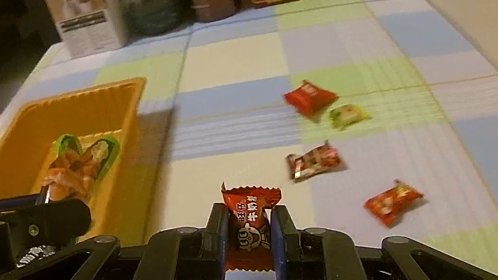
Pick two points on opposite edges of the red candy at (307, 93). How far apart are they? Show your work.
True size ≈ 3.7 cm
Edge pixels: (301, 84), (319, 109)
Size in the image = sqrt((319 - 301)^2 + (109 - 84)^2) = 31 px
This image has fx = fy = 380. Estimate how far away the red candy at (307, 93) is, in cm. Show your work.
Depth = focal length * true size / size in the image = 380 * 3.7 / 31 = 45.4 cm
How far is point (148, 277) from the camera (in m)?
0.072
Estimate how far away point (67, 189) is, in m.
0.186
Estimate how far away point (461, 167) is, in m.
0.341
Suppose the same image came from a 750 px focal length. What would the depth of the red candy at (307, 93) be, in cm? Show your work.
Depth = focal length * true size / size in the image = 750 * 3.7 / 31 = 89.5 cm
